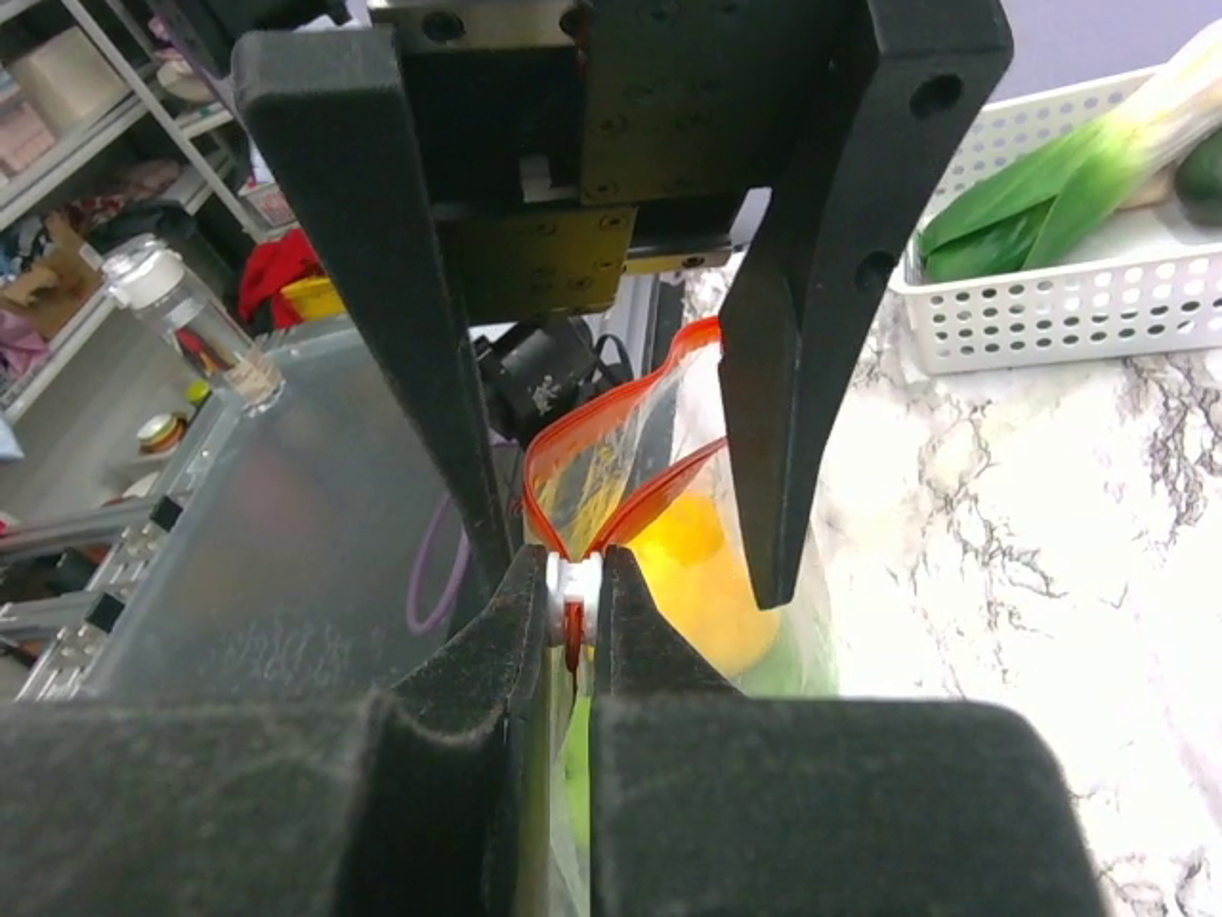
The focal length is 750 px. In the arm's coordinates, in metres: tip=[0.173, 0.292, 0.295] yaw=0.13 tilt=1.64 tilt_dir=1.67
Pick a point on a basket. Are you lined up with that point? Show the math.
Basket: at (1138, 291)
Going straight down, the gripper lands at: (814, 911)
Gap right in the picture: about 0.251 m
Gap up in the picture: about 0.277 m
Picture right, in the arm's axes = (cos(yaw), sin(yaw)) = (cos(0.13), sin(0.13)) = (0.992, 0.130)
Picture up, in the arm's axes = (-sin(yaw), cos(yaw)) = (-0.130, 0.992)
Move = gap right * picture right + gap up * picture up = 0.251 * (0.992, 0.130) + 0.277 * (-0.130, 0.992) = (0.213, 0.307) m
Goal = tip + move = (0.173, 0.292) + (0.213, 0.307) = (0.386, 0.599) m
Distance to move = sqrt(0.213^2 + 0.307^2) = 0.374 m
Lined up (within 0.02 m)? 0.374 >= 0.02, so no
